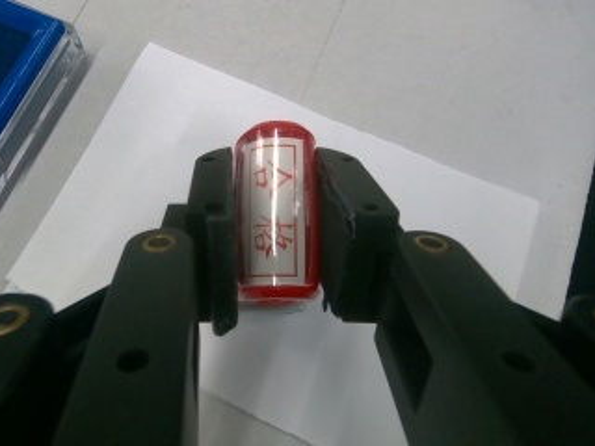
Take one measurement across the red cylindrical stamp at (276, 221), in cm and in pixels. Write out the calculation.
Actual size ≈ 4.7 cm
Opposite edges: (273, 121), (279, 301)
Size in the image = √((279 − 273)² + (301 − 121)²) = 180 px
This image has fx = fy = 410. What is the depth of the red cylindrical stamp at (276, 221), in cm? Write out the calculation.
Distance = focal length × actual size / size in the image = 410 × 4.7 / 180 = 10.7 cm
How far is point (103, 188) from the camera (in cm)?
13.7
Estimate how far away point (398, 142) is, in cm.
14.6
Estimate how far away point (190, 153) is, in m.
0.140
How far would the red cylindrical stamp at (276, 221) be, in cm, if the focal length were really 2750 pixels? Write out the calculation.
Distance = focal length × actual size / size in the image = 2750 × 4.7 / 180 = 71.8 cm
